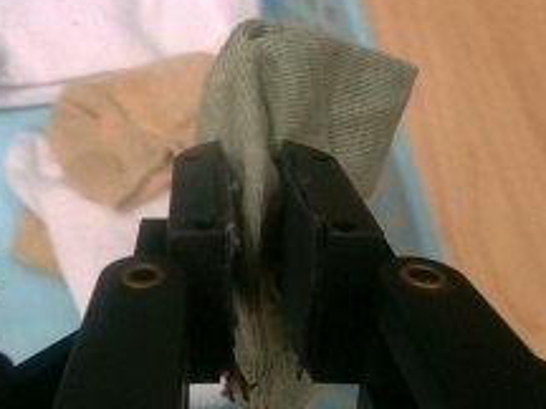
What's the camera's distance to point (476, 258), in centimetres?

approximately 29.8 centimetres

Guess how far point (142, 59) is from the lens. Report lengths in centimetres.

approximately 27.2 centimetres

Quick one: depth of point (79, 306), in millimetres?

approximately 225 millimetres

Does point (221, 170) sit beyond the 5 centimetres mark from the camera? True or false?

true

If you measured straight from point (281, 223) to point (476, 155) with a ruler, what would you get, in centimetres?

approximately 24.6 centimetres

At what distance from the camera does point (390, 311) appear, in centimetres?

approximately 7.0 centimetres

